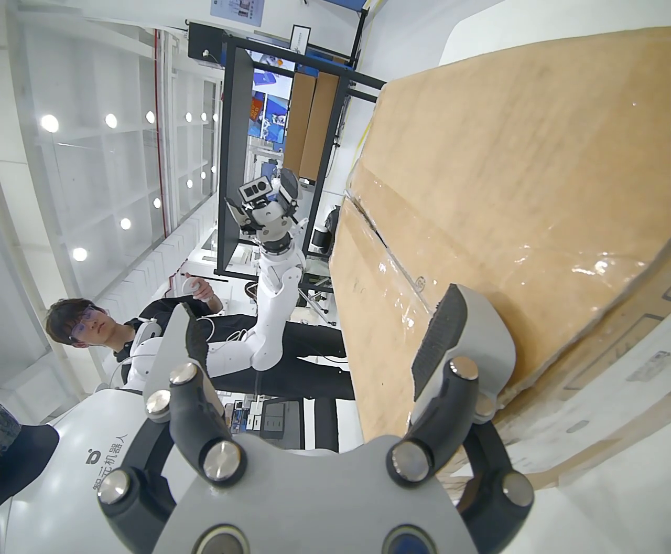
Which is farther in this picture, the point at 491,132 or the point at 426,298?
the point at 426,298

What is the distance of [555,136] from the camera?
0.253 ft

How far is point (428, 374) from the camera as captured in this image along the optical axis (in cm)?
7.8

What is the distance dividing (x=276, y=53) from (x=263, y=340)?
799 mm

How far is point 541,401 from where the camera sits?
0.087 metres

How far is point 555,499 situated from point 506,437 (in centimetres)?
18.9

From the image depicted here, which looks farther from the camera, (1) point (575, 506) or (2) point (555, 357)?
(1) point (575, 506)

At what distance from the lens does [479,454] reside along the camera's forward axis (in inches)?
2.96

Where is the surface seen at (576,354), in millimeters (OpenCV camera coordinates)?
(76, 23, 76)

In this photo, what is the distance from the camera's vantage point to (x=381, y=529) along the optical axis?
0.050 meters

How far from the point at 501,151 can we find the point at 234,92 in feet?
2.943

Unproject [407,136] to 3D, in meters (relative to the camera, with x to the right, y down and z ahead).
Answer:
(0.055, -0.106, 0.183)

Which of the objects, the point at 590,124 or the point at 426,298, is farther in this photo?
the point at 426,298

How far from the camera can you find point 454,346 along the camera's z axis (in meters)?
0.074

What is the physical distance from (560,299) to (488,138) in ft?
0.248

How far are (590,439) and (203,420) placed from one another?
0.184 meters

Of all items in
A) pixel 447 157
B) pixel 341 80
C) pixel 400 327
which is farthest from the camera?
pixel 341 80

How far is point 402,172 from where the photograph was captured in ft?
0.602

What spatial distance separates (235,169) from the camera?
34.80 inches

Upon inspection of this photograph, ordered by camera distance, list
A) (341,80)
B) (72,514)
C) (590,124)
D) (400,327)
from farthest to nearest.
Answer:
1. (341,80)
2. (72,514)
3. (400,327)
4. (590,124)

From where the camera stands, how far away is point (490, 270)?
100 mm

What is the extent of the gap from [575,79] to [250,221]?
1.436ft

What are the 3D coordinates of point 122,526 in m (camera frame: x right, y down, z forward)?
(-0.050, 0.058, 0.055)
